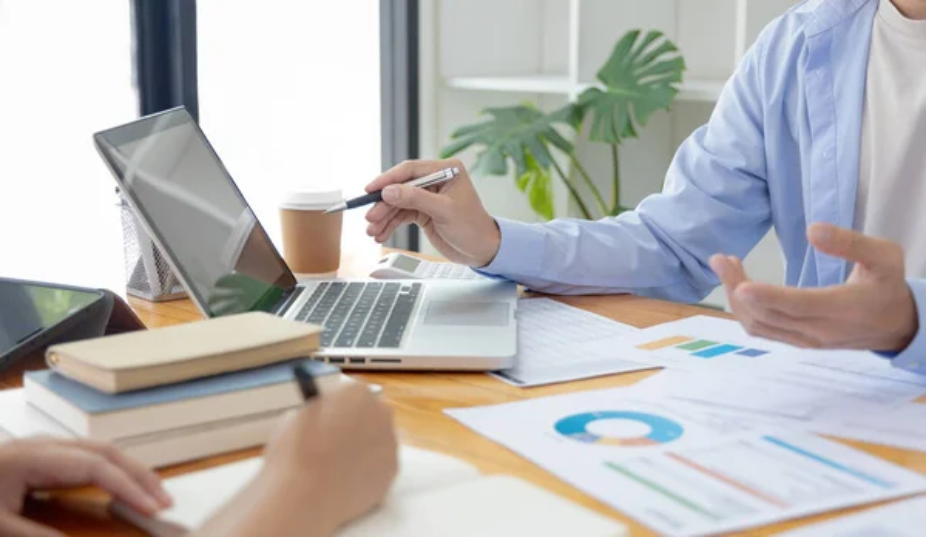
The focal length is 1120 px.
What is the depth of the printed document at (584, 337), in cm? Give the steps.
Edges: (518, 320), (657, 366)
Actual span: about 15.5 cm
Apparent span = sqrt((657 - 518)^2 + (366 - 320)^2) = 146 px
Depth = focal length * actual span / apparent span = 1120 * 15.5 / 146 = 118.9 cm
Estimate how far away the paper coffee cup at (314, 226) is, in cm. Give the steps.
Edges: (309, 189), (309, 274)
Actual span: about 11.6 cm
Apparent span = 274 - 189 = 85 px
Depth = focal length * actual span / apparent span = 1120 * 11.6 / 85 = 152.8 cm
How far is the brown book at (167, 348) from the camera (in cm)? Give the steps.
Edges: (59, 374), (322, 327)
Actual span: about 20.6 cm
Apparent span = sqrt((322 - 59)^2 + (374 - 327)^2) = 267 px
Depth = focal length * actual span / apparent span = 1120 * 20.6 / 267 = 86.4 cm
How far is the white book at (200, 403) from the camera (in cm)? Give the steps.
Edges: (23, 391), (336, 379)
Actual span: about 23.3 cm
Apparent span = sqrt((336 - 23)^2 + (391 - 379)^2) = 313 px
Depth = focal length * actual span / apparent span = 1120 * 23.3 / 313 = 83.4 cm
